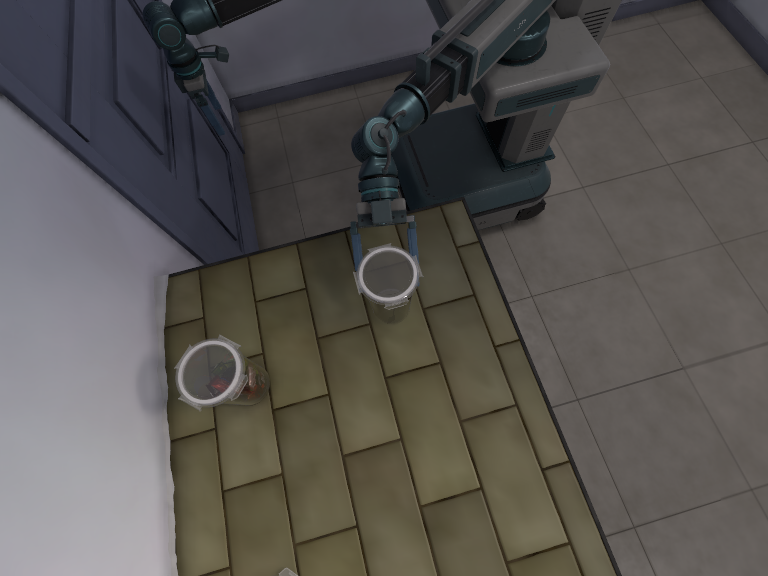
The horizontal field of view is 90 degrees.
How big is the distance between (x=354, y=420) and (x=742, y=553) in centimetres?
138.7

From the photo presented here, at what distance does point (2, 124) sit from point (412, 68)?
181.2 cm

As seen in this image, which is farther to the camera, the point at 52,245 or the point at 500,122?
the point at 500,122

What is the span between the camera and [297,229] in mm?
1641

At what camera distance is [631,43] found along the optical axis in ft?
6.338

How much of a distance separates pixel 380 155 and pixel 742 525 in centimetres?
157.5

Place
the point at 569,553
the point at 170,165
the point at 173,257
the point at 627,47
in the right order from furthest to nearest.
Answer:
the point at 627,47 → the point at 170,165 → the point at 173,257 → the point at 569,553

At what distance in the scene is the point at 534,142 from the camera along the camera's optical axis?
50.83 inches

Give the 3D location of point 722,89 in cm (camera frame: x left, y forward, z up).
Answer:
(-158.9, 180.1, 93.2)

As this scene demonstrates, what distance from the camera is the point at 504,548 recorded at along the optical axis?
22.03 inches

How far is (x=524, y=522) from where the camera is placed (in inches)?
22.44

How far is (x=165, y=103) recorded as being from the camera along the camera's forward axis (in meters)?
1.045

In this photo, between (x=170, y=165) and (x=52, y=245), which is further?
(x=170, y=165)

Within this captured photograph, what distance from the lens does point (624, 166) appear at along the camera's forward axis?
5.497ft

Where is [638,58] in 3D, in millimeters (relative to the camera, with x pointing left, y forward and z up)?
(-1257, 1894, 1133)

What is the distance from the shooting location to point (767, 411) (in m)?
1.302

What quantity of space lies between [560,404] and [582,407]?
74 mm

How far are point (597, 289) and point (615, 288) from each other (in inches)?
2.70

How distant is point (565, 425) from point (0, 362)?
1428mm

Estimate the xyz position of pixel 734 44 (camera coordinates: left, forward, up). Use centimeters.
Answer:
(-173.3, 189.7, 120.4)

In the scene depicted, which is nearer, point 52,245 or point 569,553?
point 52,245

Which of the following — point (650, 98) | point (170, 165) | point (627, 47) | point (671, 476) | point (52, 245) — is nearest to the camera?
point (52, 245)

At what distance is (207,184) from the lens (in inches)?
46.79
